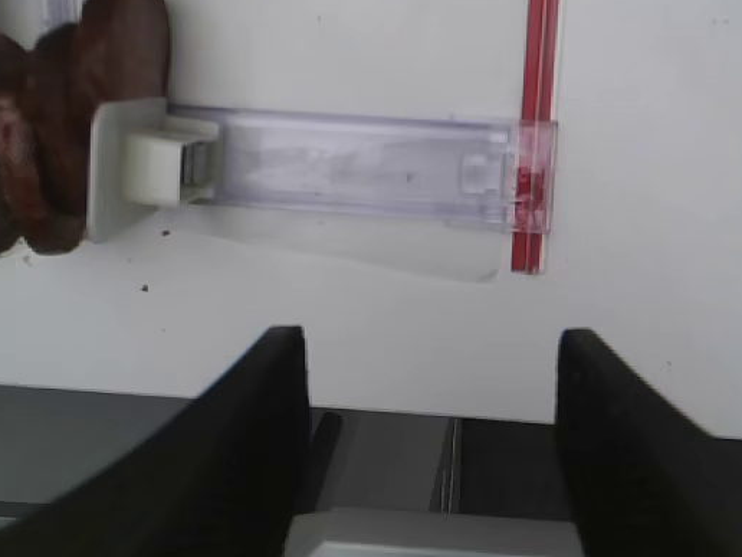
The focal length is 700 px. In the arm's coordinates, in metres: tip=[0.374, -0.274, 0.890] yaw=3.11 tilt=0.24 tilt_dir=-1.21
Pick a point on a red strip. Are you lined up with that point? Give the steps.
Red strip: pixel (537, 89)
Going straight down, the gripper lands at: (464, 224)
Gap right in the picture: about 0.025 m
Gap up in the picture: about 0.047 m
Picture right, in the arm's axes = (cos(yaw), sin(yaw)) = (cos(3.11), sin(3.11)) = (-1.000, 0.032)
Picture up, in the arm's axes = (-sin(yaw), cos(yaw)) = (-0.032, -1.000)
Move = gap right * picture right + gap up * picture up = 0.025 * (-1.000, 0.032) + 0.047 * (-0.032, -1.000) = (-0.027, -0.046) m
Target = tip + move = (0.374, -0.274) + (-0.027, -0.046) = (0.347, -0.320) m
Length of the move = sqrt((-0.027)^2 + (-0.046)^2) = 0.053 m
Lined up (within 0.02 m)? 0.053 >= 0.02, so no
